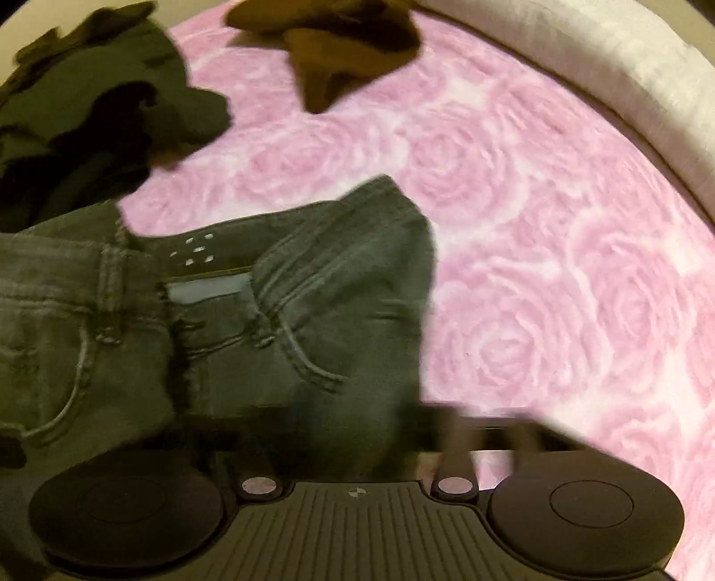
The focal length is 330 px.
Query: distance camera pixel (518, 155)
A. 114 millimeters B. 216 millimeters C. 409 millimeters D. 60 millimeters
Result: B.
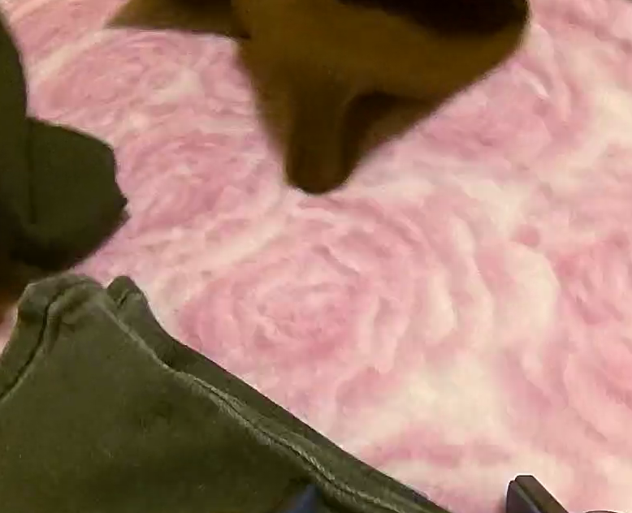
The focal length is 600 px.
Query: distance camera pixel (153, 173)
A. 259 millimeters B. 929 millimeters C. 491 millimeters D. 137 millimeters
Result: A.
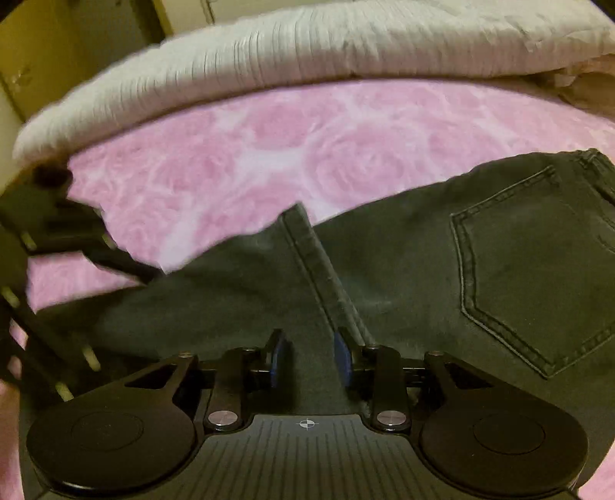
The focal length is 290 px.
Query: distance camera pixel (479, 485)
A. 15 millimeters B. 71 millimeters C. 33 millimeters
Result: C.
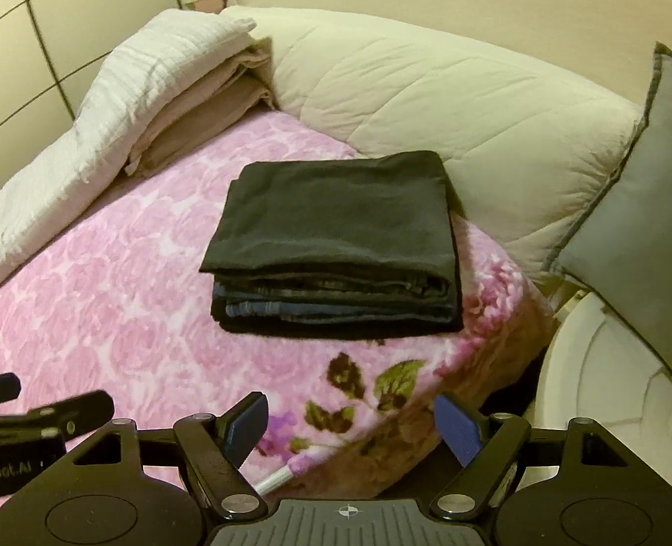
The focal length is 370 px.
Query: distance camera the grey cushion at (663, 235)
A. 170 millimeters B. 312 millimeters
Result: B.
